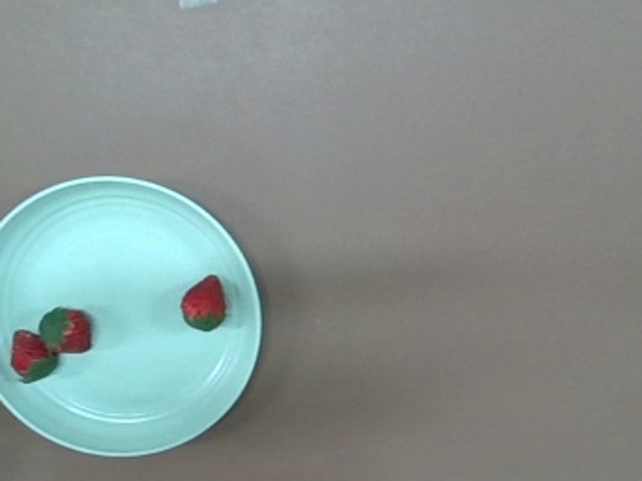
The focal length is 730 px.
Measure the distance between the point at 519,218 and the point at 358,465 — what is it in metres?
0.22

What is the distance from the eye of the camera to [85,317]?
49.9cm

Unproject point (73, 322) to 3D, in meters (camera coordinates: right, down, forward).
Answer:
(-0.167, 0.056, 0.482)

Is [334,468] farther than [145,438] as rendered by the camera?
Yes

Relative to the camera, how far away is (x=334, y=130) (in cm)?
50.4

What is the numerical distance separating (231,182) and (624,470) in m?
0.38

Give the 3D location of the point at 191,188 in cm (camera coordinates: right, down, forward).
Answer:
(-8.9, -3.5, 50.3)

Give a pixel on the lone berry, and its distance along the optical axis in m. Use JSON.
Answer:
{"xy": [203, 302], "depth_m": 0.479}

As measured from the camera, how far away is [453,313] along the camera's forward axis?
530 mm

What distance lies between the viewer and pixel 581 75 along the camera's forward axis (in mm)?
511

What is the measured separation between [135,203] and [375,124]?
172 millimetres

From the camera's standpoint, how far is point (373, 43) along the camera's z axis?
1.632ft

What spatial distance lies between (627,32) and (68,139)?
1.265 feet

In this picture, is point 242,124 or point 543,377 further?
point 543,377

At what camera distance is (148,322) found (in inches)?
20.11

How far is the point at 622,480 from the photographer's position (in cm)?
56.0

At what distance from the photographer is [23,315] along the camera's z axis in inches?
19.75
